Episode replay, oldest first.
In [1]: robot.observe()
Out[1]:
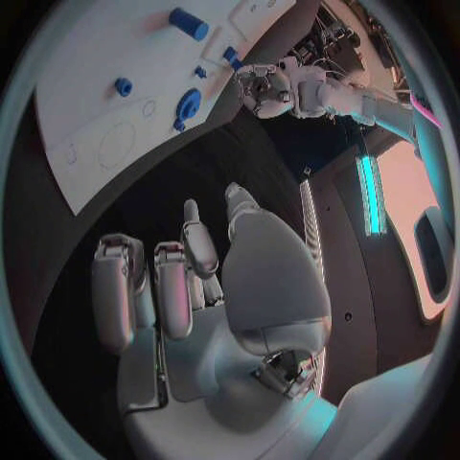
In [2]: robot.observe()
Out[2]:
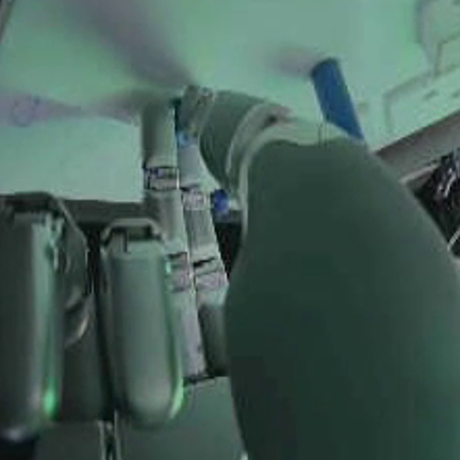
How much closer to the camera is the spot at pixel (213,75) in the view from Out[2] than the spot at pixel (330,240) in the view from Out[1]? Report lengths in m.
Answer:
1.71
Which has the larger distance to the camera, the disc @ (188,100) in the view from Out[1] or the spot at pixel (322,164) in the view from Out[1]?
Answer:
spot at pixel (322,164) in the view from Out[1]
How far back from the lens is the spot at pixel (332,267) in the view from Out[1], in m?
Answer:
1.61
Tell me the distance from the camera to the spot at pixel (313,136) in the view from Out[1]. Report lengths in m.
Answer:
2.39
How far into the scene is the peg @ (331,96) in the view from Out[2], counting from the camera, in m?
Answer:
0.12
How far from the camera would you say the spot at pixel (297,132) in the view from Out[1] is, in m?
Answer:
2.48
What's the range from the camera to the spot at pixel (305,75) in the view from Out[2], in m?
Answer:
0.14
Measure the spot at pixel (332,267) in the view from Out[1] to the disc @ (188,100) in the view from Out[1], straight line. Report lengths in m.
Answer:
2.37
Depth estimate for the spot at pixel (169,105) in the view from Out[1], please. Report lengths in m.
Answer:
0.17
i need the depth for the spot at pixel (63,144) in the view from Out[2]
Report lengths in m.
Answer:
0.15
